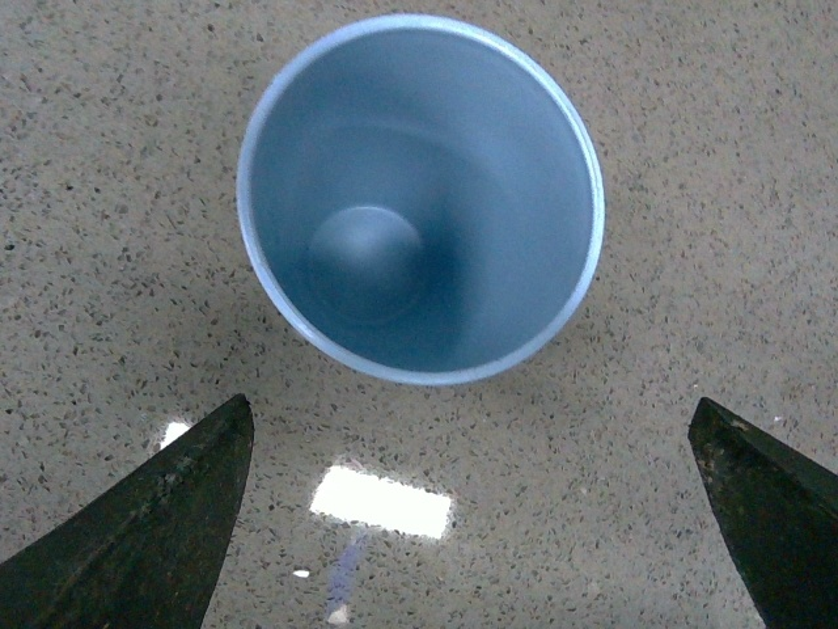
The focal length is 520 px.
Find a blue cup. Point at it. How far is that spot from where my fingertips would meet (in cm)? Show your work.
Where the fingertips would meet: at (470, 418), depth ≈ 10.2 cm
Blue cup: at (420, 195), depth ≈ 19.0 cm
Ahead = object depth - fingertip depth = 19.0 - 10.2 = 8.8 cm
Right of the fingertips ≈ -0.9 cm
Down from the fingertips ≈ -6.5 cm
Distance = √(ahead² + right² + down²) = √(8.8² + (-0.9)² + (-6.5)²) = 11.0 cm
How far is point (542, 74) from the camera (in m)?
0.114
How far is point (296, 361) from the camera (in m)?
0.201
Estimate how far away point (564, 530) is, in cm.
22.4
